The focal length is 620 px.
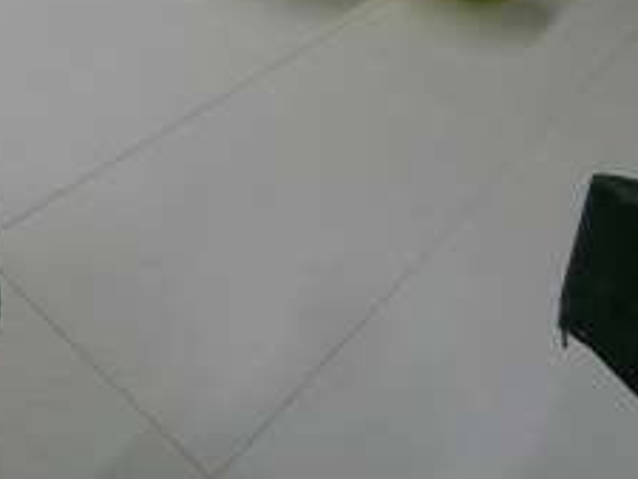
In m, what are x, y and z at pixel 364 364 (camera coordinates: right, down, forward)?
(0.011, 0.032, 0.158)

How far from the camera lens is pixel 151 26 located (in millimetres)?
238

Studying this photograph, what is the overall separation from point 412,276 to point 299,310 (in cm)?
3.7

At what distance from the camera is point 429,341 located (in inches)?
6.58

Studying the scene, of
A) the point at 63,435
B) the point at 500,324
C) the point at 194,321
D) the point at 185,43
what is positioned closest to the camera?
the point at 63,435

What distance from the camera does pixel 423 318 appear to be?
6.76 inches

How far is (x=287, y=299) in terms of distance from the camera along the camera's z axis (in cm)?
16.6

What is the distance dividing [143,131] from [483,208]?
11.3cm

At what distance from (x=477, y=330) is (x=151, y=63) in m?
0.146

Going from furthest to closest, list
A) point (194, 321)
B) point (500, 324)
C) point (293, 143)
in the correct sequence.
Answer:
point (293, 143)
point (500, 324)
point (194, 321)

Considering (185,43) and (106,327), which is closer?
(106,327)

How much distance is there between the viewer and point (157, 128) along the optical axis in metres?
0.200

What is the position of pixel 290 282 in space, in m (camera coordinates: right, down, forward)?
(-0.008, 0.012, 0.170)

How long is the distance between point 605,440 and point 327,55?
16.5 cm

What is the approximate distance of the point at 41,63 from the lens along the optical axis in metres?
0.209

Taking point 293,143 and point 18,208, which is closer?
point 18,208

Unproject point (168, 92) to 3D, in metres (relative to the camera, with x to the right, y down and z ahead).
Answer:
(-0.053, -0.052, 0.213)

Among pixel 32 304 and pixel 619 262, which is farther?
pixel 32 304

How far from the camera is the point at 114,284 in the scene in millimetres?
157

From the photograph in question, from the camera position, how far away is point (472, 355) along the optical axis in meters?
0.167

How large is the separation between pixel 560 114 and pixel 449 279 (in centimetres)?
10.4

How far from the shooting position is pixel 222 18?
0.822 ft

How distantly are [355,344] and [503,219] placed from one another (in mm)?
73
